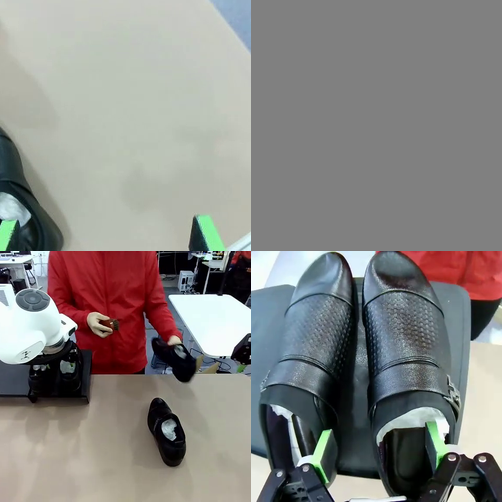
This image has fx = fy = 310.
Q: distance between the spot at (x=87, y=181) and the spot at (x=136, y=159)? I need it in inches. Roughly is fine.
About 3 inches

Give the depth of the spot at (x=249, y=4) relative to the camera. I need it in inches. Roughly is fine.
About 59 inches

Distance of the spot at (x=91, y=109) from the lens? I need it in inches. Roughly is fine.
About 20 inches

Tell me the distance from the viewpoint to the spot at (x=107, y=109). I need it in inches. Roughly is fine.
About 20 inches

